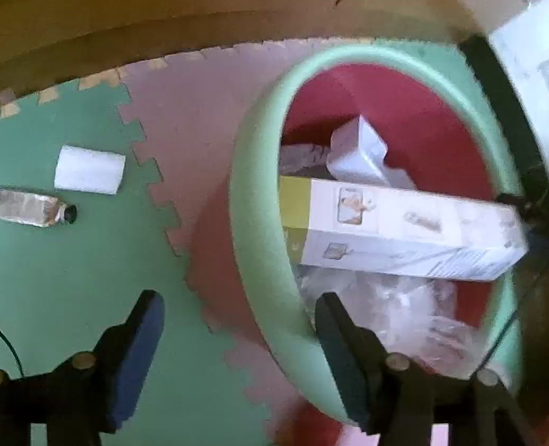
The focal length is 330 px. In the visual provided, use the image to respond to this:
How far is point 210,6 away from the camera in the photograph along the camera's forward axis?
283mm

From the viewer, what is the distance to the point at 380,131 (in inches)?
10.65

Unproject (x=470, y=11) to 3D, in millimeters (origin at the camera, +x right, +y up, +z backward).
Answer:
(476, 476, -525)

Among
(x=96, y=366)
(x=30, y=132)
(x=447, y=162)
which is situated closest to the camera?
(x=96, y=366)

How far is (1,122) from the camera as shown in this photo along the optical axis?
0.28 m

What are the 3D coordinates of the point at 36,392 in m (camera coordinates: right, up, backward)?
(-0.057, -0.043, -0.055)

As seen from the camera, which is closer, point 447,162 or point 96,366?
point 96,366

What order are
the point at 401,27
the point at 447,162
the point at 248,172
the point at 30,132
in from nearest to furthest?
the point at 248,172 → the point at 447,162 → the point at 30,132 → the point at 401,27

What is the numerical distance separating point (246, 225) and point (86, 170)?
27.8cm

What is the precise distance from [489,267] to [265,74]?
0.41m

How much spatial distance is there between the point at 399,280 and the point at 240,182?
147 millimetres

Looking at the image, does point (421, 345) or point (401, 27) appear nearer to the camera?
point (421, 345)

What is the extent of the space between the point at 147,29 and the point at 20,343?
1.284 ft

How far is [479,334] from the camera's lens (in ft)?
0.67

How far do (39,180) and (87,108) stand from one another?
10.9cm

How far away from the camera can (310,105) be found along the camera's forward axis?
226 millimetres

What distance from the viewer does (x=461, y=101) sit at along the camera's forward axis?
214mm

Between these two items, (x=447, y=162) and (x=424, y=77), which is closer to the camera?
(x=424, y=77)

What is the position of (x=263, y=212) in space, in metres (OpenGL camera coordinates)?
(-0.004, 0.004, -0.125)

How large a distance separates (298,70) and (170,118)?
0.28m

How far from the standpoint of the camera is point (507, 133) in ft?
2.84

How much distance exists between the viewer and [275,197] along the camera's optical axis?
0.423 feet

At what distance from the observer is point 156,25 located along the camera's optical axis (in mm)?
303
